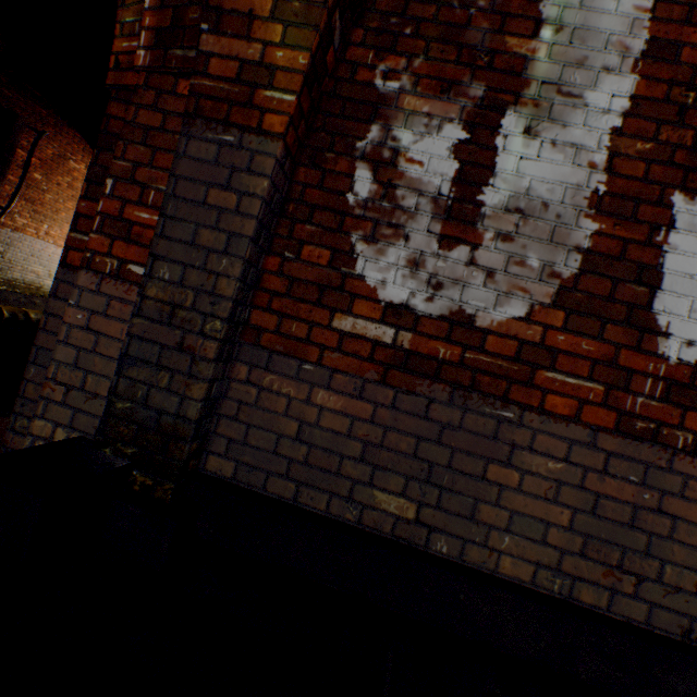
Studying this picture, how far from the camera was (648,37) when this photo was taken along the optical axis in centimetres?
157

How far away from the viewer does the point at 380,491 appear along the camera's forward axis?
1593mm

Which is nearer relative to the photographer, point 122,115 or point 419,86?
point 419,86

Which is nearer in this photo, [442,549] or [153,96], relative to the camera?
[442,549]

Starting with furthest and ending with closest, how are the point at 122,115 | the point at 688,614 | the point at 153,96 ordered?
1. the point at 122,115
2. the point at 153,96
3. the point at 688,614

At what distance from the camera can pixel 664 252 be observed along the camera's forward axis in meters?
1.52

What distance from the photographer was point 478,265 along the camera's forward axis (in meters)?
1.60

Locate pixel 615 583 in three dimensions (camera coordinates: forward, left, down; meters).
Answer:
(1.47, -1.13, 0.99)

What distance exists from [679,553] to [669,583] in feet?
0.42

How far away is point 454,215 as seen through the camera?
63.9 inches

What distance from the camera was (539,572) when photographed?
4.93 feet

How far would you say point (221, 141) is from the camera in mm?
1541

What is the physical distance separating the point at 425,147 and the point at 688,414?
1.65m

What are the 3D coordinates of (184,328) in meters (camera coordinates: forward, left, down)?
(1.53, 0.72, -0.09)

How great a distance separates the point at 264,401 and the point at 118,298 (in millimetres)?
855

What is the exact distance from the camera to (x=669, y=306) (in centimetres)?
150

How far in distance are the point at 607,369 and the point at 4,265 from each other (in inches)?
531

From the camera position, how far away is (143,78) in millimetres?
1719

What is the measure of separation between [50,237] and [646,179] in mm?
13887

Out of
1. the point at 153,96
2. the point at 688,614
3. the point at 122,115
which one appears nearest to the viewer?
the point at 688,614

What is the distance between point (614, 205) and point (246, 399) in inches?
74.7

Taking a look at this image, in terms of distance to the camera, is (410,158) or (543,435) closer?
(543,435)

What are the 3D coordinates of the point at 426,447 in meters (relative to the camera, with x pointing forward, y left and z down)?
(1.58, -0.35, 0.45)
